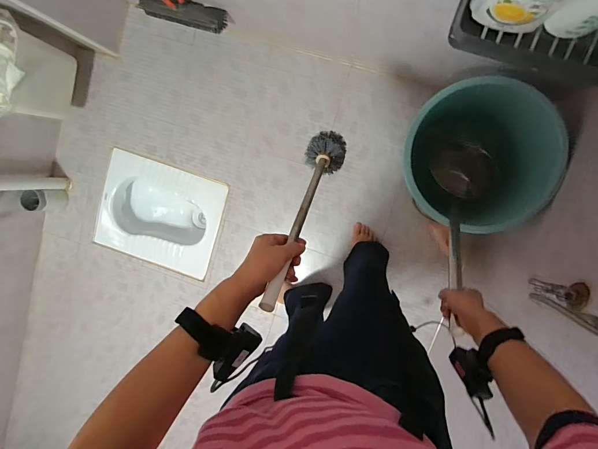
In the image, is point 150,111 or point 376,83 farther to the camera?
point 150,111

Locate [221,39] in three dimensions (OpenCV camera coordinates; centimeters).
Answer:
(-26.9, -64.3, 114.2)

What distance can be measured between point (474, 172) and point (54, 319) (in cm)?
166.4

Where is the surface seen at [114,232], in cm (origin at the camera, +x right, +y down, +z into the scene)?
(-73.8, 3.1, 131.2)

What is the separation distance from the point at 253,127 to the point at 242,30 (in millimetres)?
309

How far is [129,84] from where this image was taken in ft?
4.13

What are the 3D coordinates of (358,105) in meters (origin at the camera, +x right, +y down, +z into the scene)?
(0.209, -0.420, 1.156)

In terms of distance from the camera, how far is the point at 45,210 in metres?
1.29

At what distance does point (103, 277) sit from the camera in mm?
1369

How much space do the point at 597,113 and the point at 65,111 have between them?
155.1 cm

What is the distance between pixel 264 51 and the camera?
1125 millimetres

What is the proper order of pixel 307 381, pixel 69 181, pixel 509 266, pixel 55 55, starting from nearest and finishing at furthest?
pixel 307 381 → pixel 509 266 → pixel 55 55 → pixel 69 181

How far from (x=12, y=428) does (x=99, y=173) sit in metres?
1.21

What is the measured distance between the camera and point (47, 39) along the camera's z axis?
3.698 feet

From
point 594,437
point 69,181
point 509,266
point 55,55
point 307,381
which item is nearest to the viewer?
point 594,437

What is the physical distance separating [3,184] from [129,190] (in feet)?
1.28

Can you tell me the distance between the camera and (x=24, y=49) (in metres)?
0.93

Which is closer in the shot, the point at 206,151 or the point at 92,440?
the point at 92,440

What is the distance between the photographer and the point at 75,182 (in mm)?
1317

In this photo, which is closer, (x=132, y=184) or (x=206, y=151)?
(x=206, y=151)

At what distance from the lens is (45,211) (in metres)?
1.30

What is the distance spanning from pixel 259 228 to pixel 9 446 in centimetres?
147.2

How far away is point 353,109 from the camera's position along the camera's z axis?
1.16 m
